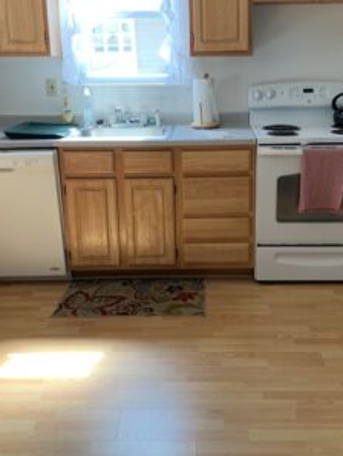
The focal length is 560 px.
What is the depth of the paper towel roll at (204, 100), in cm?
352.5
